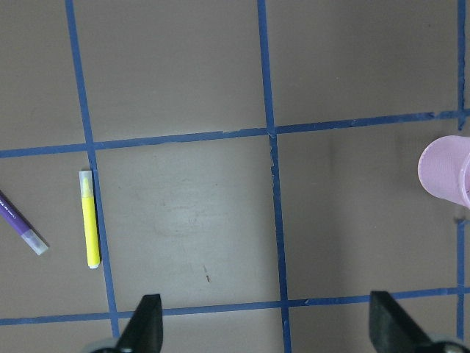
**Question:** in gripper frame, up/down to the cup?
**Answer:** 1.6 in up.

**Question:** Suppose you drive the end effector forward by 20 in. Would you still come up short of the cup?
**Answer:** No.

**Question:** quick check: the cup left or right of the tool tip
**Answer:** Right.

